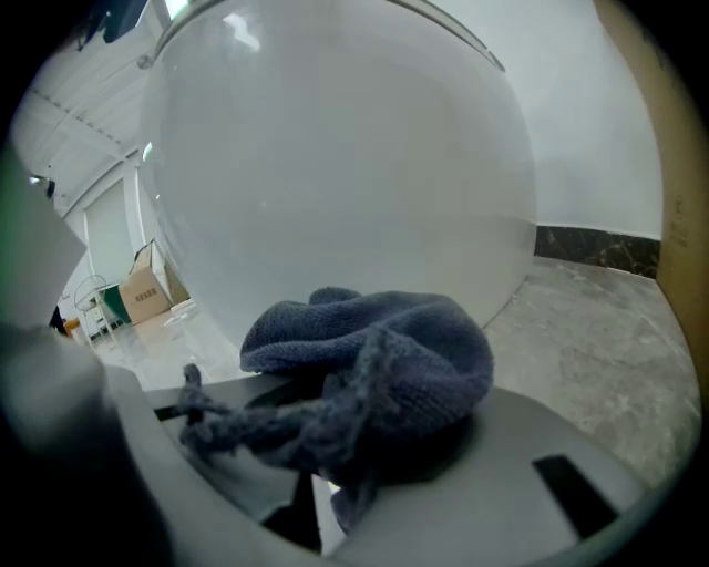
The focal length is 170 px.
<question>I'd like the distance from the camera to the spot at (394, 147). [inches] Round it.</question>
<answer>12 in or so.</answer>
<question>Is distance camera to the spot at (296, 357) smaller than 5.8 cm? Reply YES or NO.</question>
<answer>NO</answer>
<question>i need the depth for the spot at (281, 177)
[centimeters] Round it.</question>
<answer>It's roughly 27 cm from the lens.</answer>
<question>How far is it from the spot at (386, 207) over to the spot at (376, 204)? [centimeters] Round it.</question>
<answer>Roughly 2 cm.</answer>
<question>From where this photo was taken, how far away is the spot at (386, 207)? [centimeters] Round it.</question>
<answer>Maybe 33 cm.</answer>
